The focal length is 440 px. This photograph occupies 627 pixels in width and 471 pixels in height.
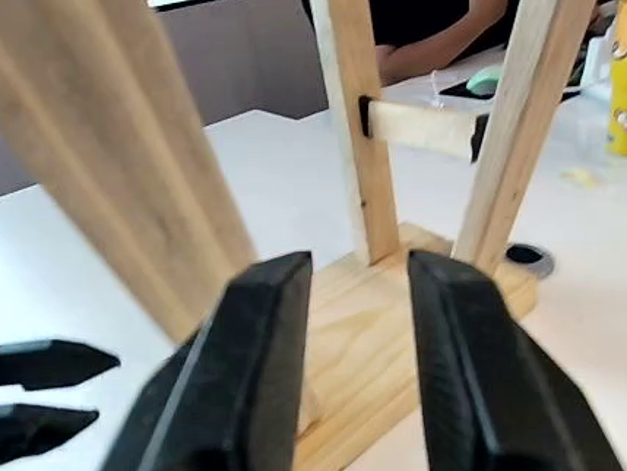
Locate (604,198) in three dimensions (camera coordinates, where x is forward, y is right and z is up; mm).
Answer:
(413, 282, 36)

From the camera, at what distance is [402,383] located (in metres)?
0.241

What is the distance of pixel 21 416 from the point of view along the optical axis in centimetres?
19.9

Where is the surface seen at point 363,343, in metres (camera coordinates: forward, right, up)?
(0.278, 0.032, -0.068)

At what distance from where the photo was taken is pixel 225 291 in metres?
0.074

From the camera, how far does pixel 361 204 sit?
0.331m

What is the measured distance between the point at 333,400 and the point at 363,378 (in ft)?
0.071

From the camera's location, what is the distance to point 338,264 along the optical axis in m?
0.362

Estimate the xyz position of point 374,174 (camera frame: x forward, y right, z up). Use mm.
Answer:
(325, 46, 45)

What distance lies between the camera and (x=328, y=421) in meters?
0.229

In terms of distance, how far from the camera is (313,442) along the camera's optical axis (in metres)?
0.220

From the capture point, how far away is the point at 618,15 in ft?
1.470

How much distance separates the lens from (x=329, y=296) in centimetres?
32.8
